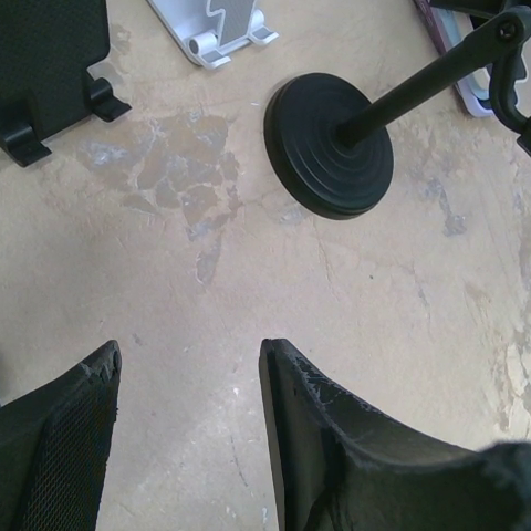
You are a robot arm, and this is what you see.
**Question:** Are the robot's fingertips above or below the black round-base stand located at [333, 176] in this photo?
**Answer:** below

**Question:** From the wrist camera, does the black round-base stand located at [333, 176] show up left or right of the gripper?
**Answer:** right

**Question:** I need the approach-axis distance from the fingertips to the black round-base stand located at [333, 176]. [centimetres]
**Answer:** around 19.3 centimetres

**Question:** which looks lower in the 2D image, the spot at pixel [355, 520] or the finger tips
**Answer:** the spot at pixel [355, 520]

